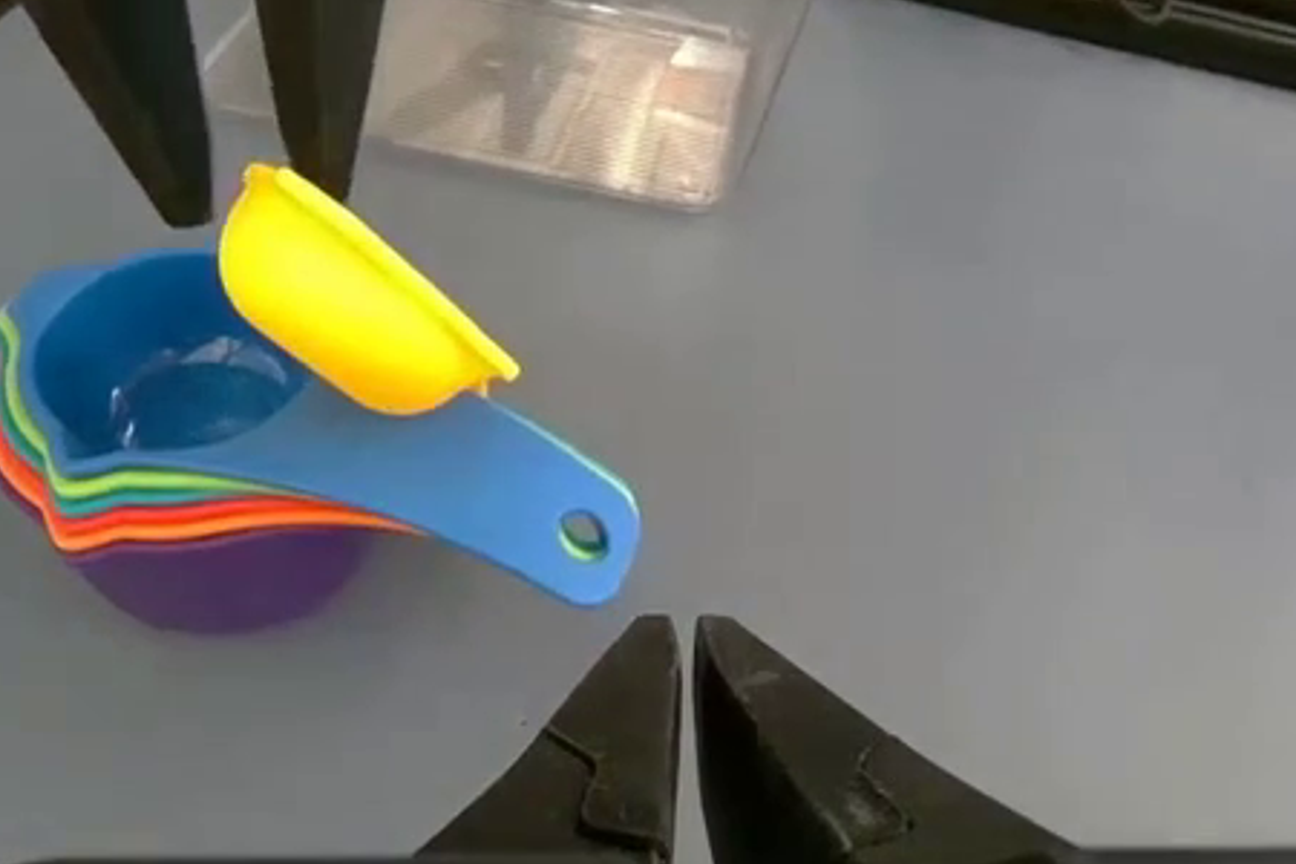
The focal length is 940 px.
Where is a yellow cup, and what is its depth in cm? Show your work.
Pixel: (358, 292)
Endpoints: (231, 205), (449, 398)
Span in pixels = √((449 - 231)² + (398 - 205)²) = 291 px
True span ≈ 4.7 cm
Depth = focal length × true span / span in pixels = 940 × 4.7 / 291 = 15.2 cm
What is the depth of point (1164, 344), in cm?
32.4
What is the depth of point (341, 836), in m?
0.20
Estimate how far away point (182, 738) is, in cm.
21.2
